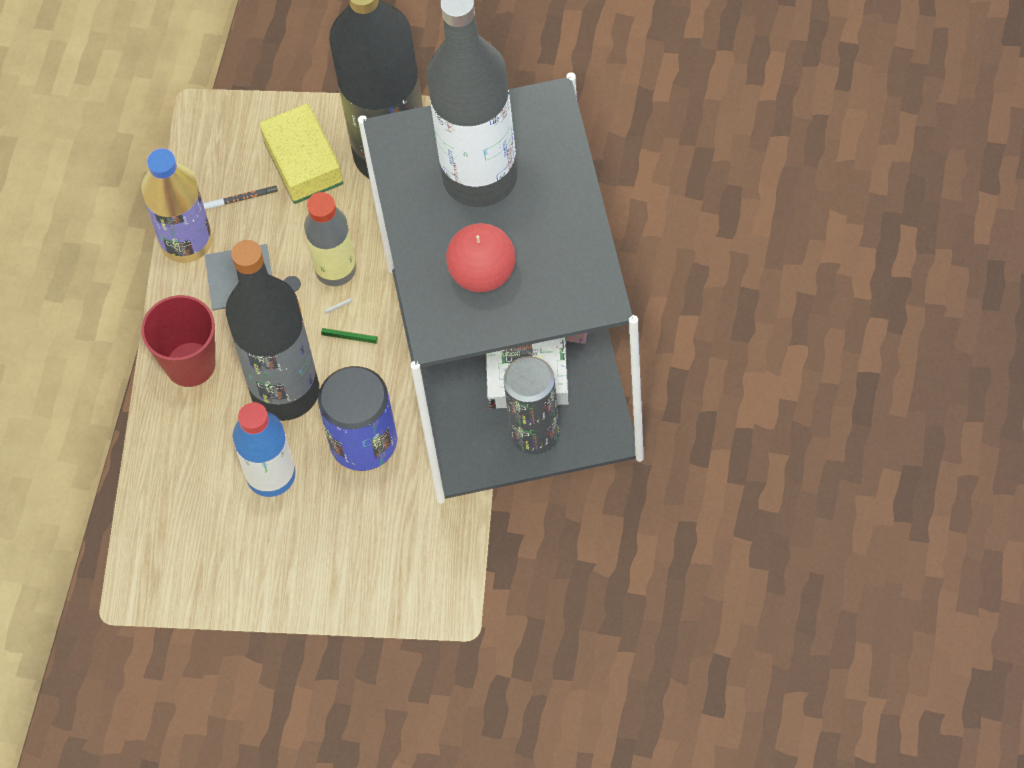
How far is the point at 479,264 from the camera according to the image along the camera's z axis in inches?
110.69

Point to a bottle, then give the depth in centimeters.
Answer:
(270, 337), 299.4 centimeters

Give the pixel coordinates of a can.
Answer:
[357, 418]

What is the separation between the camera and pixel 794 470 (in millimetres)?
3097

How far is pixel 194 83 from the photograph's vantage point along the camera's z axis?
4240 mm

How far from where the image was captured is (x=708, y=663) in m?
3.003

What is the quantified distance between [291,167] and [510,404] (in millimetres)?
428

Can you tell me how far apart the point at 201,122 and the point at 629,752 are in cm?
90.8

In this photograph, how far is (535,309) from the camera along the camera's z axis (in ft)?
9.349

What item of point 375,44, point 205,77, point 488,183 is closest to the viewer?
point 488,183

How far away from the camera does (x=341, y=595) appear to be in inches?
120.53

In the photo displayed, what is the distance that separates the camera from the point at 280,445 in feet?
9.969

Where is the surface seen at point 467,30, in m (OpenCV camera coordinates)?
(-0.041, -0.324, 2.674)

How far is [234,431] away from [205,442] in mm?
121

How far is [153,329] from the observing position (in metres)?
3.150

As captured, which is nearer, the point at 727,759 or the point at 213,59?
the point at 727,759

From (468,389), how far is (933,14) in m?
0.711

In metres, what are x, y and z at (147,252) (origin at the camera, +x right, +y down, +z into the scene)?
(-0.515, -0.186, 4.114)

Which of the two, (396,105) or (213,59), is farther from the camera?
(213,59)
